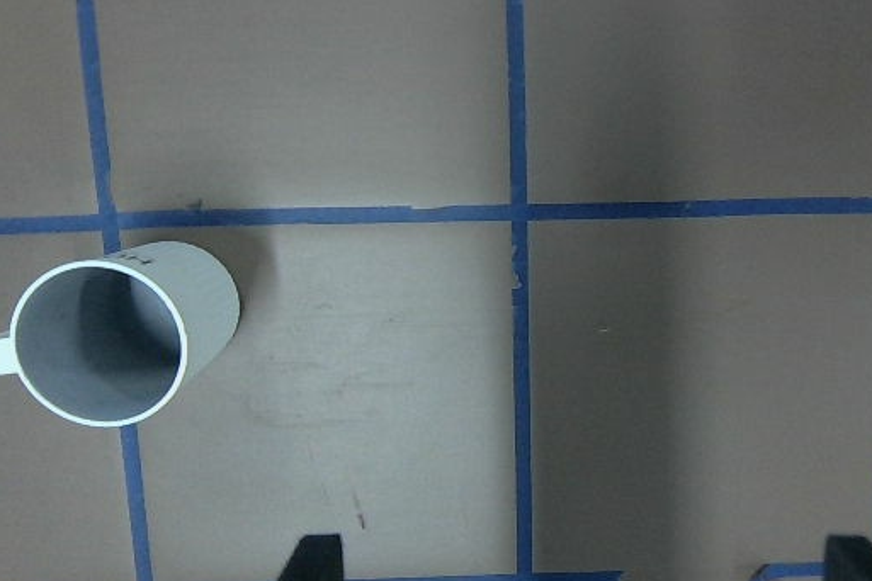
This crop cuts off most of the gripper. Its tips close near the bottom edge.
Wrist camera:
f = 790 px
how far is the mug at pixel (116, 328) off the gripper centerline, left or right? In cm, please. 24.7 centimetres left, more or less.
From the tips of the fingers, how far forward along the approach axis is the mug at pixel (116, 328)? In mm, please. I'd say 301 millimetres.
